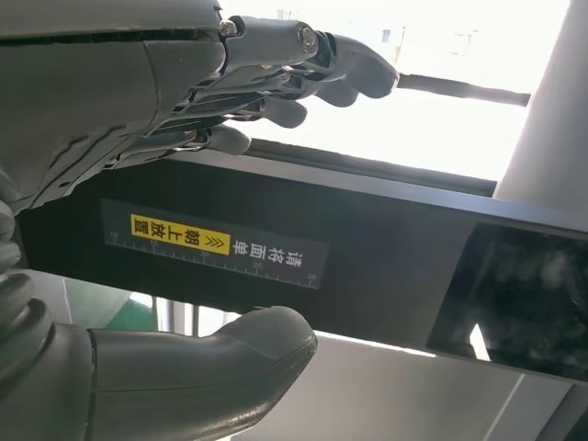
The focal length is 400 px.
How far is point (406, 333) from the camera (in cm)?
32.7
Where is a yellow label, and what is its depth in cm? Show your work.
Pixel: (159, 230)
Endpoints: (131, 224), (229, 244)
Size in pixels = √((229 − 131)² + (244 − 224)²) = 100 px
Physical size ≈ 8.5 cm
Distance from the camera = focal length × physical size / size in pixels = 400 × 8.5 / 100 = 34.0 cm
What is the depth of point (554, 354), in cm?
31.0
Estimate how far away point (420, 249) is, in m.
0.294
